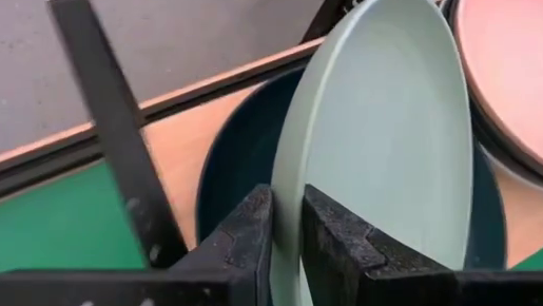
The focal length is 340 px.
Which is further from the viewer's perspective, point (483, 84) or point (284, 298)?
point (483, 84)

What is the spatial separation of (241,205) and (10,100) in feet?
4.018

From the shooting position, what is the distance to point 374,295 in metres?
0.053

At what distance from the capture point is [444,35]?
17.9 centimetres

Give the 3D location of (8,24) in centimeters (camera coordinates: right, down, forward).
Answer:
(-85.1, -41.5, 104.0)

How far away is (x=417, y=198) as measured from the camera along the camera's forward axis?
0.204 meters

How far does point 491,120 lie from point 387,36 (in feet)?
0.422

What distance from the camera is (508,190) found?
0.265 meters

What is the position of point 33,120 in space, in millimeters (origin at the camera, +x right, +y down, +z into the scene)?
(-736, -99, 1006)

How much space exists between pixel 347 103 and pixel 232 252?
0.325ft

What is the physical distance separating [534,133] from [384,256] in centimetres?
23.6

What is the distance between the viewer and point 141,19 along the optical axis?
3.785 ft

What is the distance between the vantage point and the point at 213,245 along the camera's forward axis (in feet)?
0.221

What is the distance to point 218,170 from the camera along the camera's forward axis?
0.209 meters

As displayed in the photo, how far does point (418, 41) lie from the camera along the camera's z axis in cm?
17.5

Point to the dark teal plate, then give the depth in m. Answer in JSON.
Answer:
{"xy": [231, 161], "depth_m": 0.216}

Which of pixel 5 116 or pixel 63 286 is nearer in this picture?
pixel 63 286
